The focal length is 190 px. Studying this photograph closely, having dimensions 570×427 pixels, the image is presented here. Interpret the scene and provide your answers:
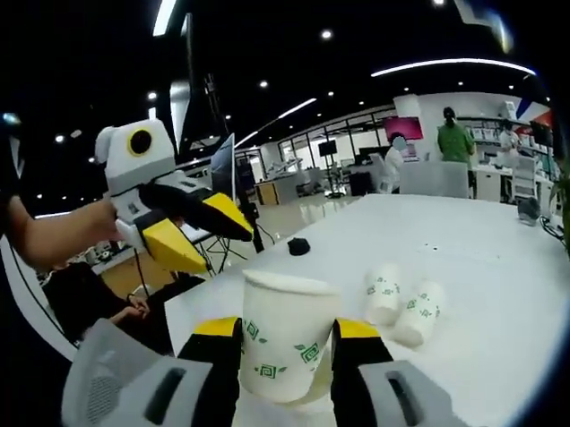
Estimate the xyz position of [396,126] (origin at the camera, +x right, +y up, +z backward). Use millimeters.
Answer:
(1606, 1299, -2192)

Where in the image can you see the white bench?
(481, 267)

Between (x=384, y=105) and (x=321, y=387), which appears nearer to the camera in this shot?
(x=321, y=387)

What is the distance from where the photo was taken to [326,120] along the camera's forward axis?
200.25 inches

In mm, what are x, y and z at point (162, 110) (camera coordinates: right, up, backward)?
(-1932, 1694, -2218)

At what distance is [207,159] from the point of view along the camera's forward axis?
5.311 m

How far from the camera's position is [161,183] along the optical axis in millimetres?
156

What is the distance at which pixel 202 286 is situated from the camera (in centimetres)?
49.8

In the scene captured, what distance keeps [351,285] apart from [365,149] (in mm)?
4401

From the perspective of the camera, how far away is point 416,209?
0.683 meters

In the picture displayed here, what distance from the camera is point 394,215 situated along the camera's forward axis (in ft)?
2.245

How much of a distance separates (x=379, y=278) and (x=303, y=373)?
23.8cm

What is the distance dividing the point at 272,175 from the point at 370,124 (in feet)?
10.396

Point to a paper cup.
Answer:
[286,334]

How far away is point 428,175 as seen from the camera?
0.803 metres

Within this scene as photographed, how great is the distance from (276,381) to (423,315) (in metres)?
0.211

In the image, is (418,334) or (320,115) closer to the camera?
(418,334)

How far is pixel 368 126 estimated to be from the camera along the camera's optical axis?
4528 millimetres

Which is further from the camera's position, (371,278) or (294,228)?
(294,228)
